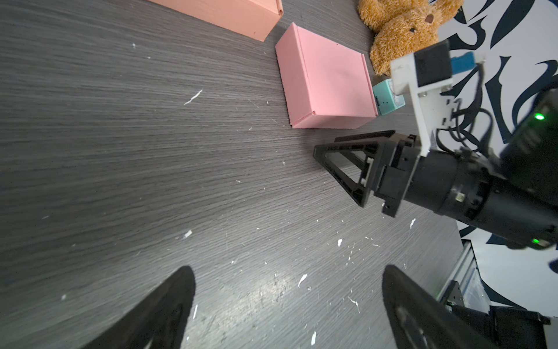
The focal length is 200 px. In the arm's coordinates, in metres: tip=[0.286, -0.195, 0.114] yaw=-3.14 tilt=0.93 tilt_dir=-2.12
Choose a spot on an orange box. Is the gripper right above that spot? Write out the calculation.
Orange box: at (250, 17)
Where the gripper would land: (217, 256)
Gap right in the picture ≈ 0.004 m
Gap up in the picture ≈ 0.228 m
Picture right, in the arm's axes = (cos(yaw), sin(yaw)) = (cos(-3.14), sin(-3.14)) = (-1.000, -0.002)
Picture up, in the arm's axes = (-sin(yaw), cos(yaw)) = (0.002, -1.000)
Move = gap right × picture right + gap up × picture up = 0.004 × (-1.000, -0.002) + 0.228 × (0.002, -1.000) = (-0.004, -0.228) m
Goal = tip + move = (0.286, -0.195) + (-0.004, -0.228) = (0.282, -0.423) m
Length of the move = √((-0.004)² + (-0.228)²) = 0.228 m
Lined up (within 0.02 m)? 0.228 ≥ 0.02, so no
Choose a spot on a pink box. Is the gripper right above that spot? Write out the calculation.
Pink box: at (324, 70)
Where the gripper would land: (217, 256)
Gap right in the picture ≈ 0.101 m
Gap up in the picture ≈ 0.201 m
Picture right, in the arm's axes = (cos(yaw), sin(yaw)) = (cos(-3.14), sin(-3.14)) = (-1.000, -0.002)
Picture up, in the arm's axes = (-sin(yaw), cos(yaw)) = (0.002, -1.000)
Move = gap right × picture right + gap up × picture up = 0.101 × (-1.000, -0.002) + 0.201 × (0.002, -1.000) = (-0.101, -0.201) m
Goal = tip + move = (0.286, -0.195) + (-0.101, -0.201) = (0.185, -0.396) m
Length of the move = √((-0.101)² + (-0.201)²) = 0.225 m
Lined up (within 0.02 m)? 0.225 ≥ 0.02, so no
